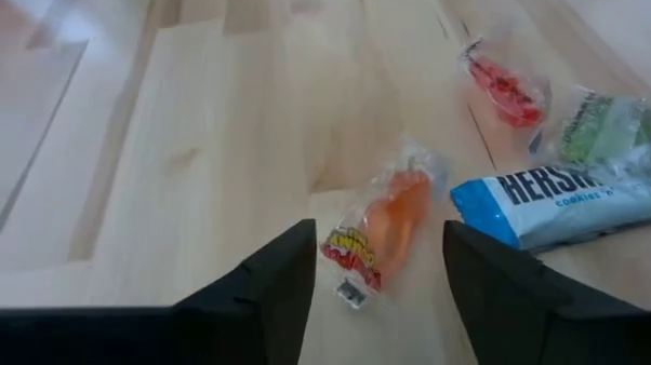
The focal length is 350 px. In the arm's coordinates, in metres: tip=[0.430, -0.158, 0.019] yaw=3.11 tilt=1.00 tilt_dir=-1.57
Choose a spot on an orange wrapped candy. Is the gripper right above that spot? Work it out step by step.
Orange wrapped candy: pixel (377, 227)
Spot straight below the gripper: (381, 248)
Offset right in the image ≈ 0.000 m
Offset up in the image ≈ 0.007 m
Image right, in the arm's axes = (cos(yaw), sin(yaw)) = (cos(3.11), sin(3.11)) = (-1.000, 0.032)
Image up, in the arm's axes = (-sin(yaw), cos(yaw)) = (-0.032, -1.000)
Move = offset right * image right + offset up * image up = 0.000 * (-1.000, 0.032) + 0.007 * (-0.032, -1.000) = (0.000, -0.007) m
New position = tip + move = (0.430, -0.158) + (0.000, -0.007) = (0.430, -0.165) m
Distance to move = sqrt(0.000^2 + (-0.007)^2) = 0.007 m
Lined up (within 0.02 m)? 0.007 < 0.02, so yes
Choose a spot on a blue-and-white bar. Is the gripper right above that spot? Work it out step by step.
Blue-and-white bar: pixel (572, 192)
Spot straight below the gripper: (381, 248)
Offset right in the image ≈ 0.068 m
Offset up in the image ≈ 0.018 m
Image right, in the arm's axes = (cos(yaw), sin(yaw)) = (cos(3.11), sin(3.11)) = (-1.000, 0.032)
Image up, in the arm's axes = (-sin(yaw), cos(yaw)) = (-0.032, -1.000)
Move = offset right * image right + offset up * image up = 0.068 * (-1.000, 0.032) + 0.018 * (-0.032, -1.000) = (-0.069, -0.016) m
New position = tip + move = (0.430, -0.158) + (-0.069, -0.016) = (0.361, -0.174) m
Distance to move = sqrt((-0.069)^2 + (-0.016)^2) = 0.071 m
Lined up (within 0.02 m)? 0.071 >= 0.02, so no
